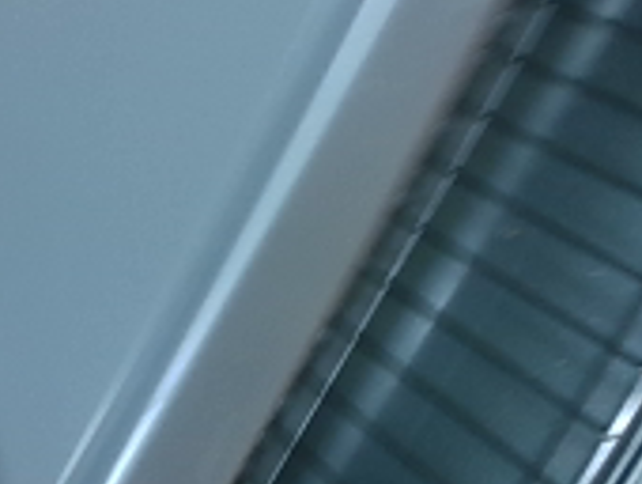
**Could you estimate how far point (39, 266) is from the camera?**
24.2 centimeters

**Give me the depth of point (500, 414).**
36.5 centimeters

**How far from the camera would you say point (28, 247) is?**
24.5 centimeters

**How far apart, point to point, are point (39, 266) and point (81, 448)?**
4.2 centimeters

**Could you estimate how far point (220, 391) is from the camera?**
21.5 centimeters

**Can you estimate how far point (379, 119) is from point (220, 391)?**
5.8 centimeters

